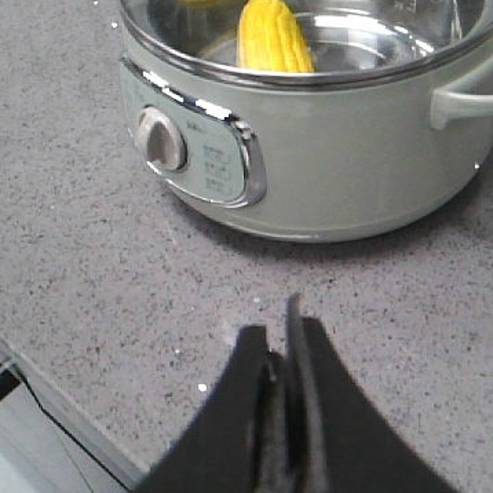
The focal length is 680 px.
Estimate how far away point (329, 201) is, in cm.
38.1
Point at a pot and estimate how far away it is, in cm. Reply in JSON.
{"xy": [229, 143], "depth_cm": 36.1}
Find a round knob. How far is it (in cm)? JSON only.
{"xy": [159, 139], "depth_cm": 38.4}
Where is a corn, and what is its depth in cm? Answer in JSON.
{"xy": [269, 32], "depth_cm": 45.1}
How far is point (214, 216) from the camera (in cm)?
41.5
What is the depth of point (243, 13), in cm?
48.4
